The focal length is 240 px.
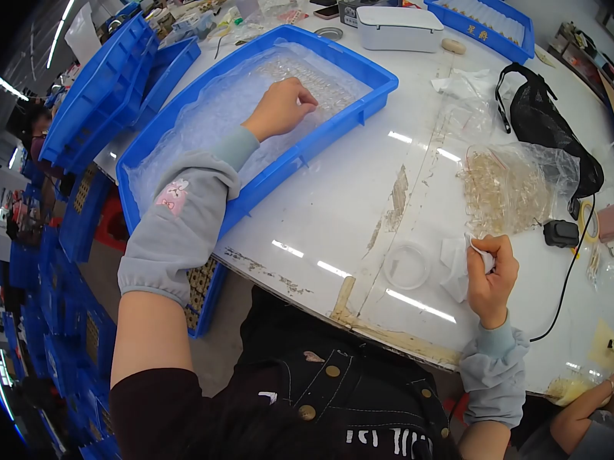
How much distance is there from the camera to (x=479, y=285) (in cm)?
21.4

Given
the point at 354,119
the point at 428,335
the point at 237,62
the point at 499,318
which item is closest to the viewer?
the point at 499,318

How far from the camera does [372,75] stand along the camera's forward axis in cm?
34.7

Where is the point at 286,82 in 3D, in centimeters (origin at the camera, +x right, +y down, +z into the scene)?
(-3.4, -22.1, 30.2)

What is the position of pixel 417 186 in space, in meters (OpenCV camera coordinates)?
(0.175, -0.071, 0.343)

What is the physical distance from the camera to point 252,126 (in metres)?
0.288

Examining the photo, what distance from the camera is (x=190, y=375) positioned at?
0.164 m

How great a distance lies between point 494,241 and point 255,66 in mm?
607

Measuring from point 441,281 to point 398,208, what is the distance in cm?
13.1

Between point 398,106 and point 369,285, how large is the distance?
1.100 feet

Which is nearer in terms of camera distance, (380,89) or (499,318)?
(499,318)

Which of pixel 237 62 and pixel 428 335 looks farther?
pixel 237 62

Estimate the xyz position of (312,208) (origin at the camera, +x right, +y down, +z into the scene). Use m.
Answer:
(0.009, -0.034, 0.375)

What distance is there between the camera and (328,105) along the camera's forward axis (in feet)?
1.296

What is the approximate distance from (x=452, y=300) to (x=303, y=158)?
0.314m

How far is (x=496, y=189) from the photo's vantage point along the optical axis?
303 mm

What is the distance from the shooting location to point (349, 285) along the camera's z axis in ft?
1.105

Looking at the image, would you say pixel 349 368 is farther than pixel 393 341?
No

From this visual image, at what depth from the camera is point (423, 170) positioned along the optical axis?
0.348 metres

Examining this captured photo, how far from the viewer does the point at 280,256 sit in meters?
0.367

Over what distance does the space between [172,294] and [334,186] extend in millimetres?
283

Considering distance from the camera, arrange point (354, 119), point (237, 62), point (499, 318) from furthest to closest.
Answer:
1. point (237, 62)
2. point (354, 119)
3. point (499, 318)

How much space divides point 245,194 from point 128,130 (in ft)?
1.887
